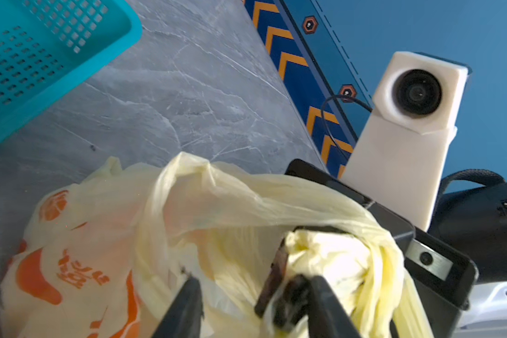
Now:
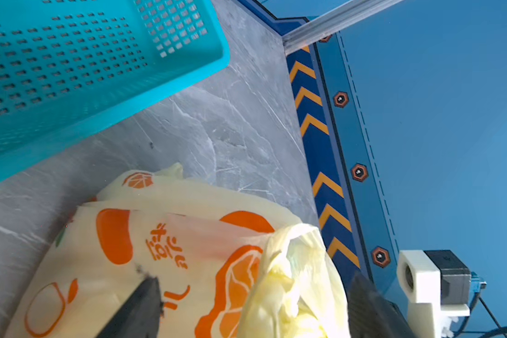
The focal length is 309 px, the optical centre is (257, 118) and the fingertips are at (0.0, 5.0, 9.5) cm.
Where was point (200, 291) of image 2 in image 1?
[115, 307]
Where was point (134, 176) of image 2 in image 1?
[50, 199]
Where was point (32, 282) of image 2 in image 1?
[1, 331]
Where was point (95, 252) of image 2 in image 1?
[29, 300]
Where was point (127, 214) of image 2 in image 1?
[39, 252]
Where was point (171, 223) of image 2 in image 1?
[73, 244]
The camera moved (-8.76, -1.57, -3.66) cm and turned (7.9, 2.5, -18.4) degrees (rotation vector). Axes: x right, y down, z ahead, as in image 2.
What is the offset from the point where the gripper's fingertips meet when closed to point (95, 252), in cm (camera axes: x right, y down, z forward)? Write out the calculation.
Match in image 1: (29, 300)
Lens distortion: small
Without the rotation = (29, 300) rotated by (-7.9, -2.5, 18.4) degrees = (-72, 273)
Shift in x = -72 - 95 = -167 px
Pixels from centre = -72 - 257 = -329 px
Depth = (focal length * move right - pixels from centre * move ahead) / shift = (309 * (-8.76) - (-329) * (-3.66)) / (-167) = (-2706.84 - 1204.14) / (-167) = -3910.98 / (-167) = 23.4 cm
Right of the camera ~ -12.3 cm
Down from the camera ~ 9.5 cm
From the fingertips = (right, down, depth) - fingertips = (-12.3, 9.5, 23.4) - (0.0, 5.0, 9.5) = (-12.3, 4.5, 13.9) cm
Would the fingertips close on that exact spot? no
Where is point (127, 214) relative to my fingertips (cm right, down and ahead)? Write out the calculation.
Match in image 1: (39, 252)
Lens distortion: small
Without the rotation = (39, 252) rotated by (-7.9, -2.5, 18.4) degrees = (-37, 223)
Shift in x = -37 - 127 = -164 px
Pixels from centre = -37 - 257 = -294 px
Depth = (focal length * move right - pixels from centre * move ahead) / shift = (309 * (-8.76) - (-294) * (-3.66)) / (-164) = (-2706.84 - 1076.04) / (-164) = -3782.88 / (-164) = 23.1 cm
Right of the camera ~ -9.7 cm
Down from the camera ~ 6.7 cm
From the fingertips = (right, down, depth) - fingertips = (-9.7, 6.7, 23.1) - (0.0, 5.0, 9.5) = (-9.7, 1.7, 13.6) cm
Would the fingertips close on that exact spot? no
